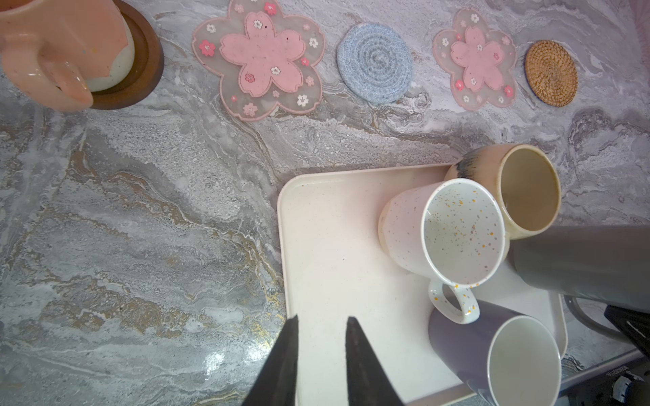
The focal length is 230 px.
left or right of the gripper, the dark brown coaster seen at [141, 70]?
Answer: left
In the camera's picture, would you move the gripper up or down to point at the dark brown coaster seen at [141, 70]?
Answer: up
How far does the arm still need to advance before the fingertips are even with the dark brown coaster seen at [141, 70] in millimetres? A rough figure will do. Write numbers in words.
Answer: two hundred six millimetres
